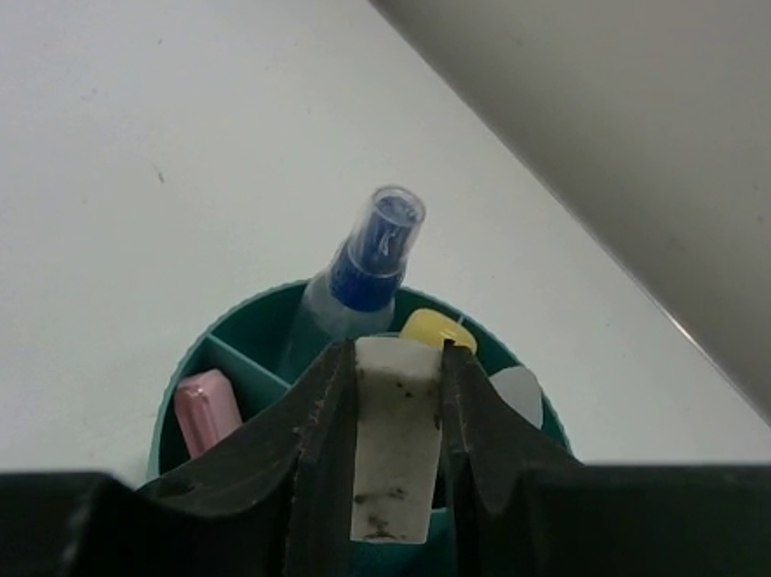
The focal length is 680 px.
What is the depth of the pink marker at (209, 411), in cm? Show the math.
Physical span ≈ 1.9 cm
Endpoints: (177, 422), (235, 403)
Apparent span = √((235 - 177)² + (422 - 403)²) = 61 px
Depth = focal length · physical span / apparent span = 680 · 1.9 / 61 = 21.2 cm
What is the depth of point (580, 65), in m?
0.565
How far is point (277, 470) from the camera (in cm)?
8.2
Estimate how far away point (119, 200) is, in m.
0.371
